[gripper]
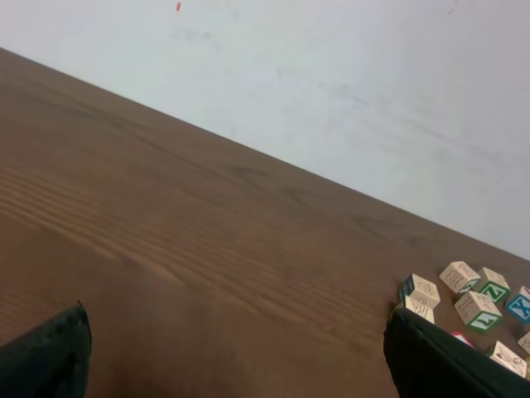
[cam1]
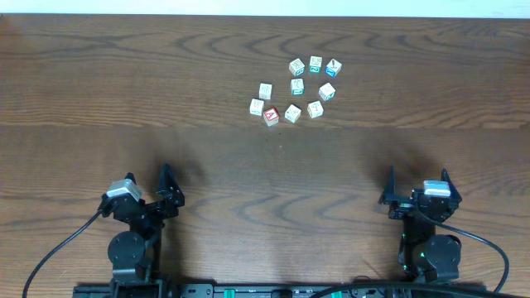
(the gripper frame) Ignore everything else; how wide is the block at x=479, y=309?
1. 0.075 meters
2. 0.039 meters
2.
